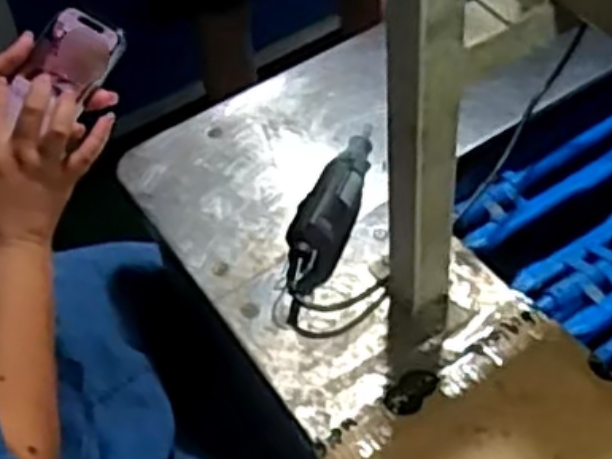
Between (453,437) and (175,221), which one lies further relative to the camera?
(175,221)

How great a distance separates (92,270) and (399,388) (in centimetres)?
44.5

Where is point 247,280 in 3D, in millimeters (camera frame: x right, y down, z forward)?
(-58, 49, 929)

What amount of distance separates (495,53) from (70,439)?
0.535 m

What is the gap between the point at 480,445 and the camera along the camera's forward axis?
791 mm

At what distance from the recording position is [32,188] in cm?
75.4

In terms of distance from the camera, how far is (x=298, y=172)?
1.023 metres

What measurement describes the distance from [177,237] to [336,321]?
19.3cm

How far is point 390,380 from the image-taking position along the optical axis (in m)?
0.843

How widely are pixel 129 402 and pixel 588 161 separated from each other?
1.887 feet

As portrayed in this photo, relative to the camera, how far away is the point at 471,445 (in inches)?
31.11

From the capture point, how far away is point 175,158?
105.1cm

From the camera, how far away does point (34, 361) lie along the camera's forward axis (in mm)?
705

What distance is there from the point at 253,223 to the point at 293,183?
0.226 ft

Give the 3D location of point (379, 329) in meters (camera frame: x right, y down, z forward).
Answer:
(0.068, 0.092, 0.878)

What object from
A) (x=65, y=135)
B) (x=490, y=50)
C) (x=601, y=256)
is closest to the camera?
(x=490, y=50)

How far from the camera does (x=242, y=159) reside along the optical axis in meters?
1.046

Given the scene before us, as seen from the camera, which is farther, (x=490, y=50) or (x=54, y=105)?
(x=54, y=105)

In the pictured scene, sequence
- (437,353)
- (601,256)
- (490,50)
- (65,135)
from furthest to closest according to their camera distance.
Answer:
1. (601,256)
2. (437,353)
3. (65,135)
4. (490,50)

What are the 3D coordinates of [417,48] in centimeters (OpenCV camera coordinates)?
(7.6, -12.4, 63.8)

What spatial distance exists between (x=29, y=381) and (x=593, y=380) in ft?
1.522

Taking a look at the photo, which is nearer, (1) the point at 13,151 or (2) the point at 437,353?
(1) the point at 13,151

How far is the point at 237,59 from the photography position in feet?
5.647
